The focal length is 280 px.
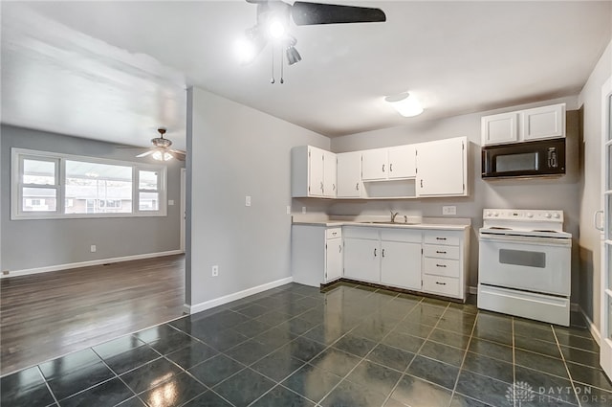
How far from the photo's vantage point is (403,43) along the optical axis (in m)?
2.17

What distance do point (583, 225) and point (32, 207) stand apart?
760 centimetres

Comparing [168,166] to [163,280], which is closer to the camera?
[163,280]

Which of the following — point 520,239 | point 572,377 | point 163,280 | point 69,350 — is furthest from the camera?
point 163,280

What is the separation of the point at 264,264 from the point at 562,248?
3224 mm

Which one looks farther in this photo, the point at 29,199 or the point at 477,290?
the point at 29,199

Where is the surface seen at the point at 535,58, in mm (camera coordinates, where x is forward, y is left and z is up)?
(2371, -1930, 1217)

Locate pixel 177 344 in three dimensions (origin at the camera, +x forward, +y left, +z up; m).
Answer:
(2.29, 1.05, -1.14)

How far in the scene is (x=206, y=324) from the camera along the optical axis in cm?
268

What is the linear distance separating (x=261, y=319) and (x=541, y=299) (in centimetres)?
276

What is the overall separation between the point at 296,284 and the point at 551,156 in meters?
3.32

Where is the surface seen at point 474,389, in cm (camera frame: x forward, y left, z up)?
(172, -103, -114)

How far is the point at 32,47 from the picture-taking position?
7.47 feet

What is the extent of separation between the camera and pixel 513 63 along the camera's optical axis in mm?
2455

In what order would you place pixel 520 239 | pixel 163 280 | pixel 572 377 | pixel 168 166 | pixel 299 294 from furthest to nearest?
pixel 168 166 > pixel 163 280 > pixel 299 294 > pixel 520 239 > pixel 572 377

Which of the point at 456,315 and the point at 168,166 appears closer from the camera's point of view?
the point at 456,315

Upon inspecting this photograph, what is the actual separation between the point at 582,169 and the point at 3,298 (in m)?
6.69

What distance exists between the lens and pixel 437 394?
1674 millimetres

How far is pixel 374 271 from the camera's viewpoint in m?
3.88

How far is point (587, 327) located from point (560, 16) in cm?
265

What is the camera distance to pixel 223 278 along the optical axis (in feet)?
10.7

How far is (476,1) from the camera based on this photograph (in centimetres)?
173

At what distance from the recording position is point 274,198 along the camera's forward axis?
397 cm
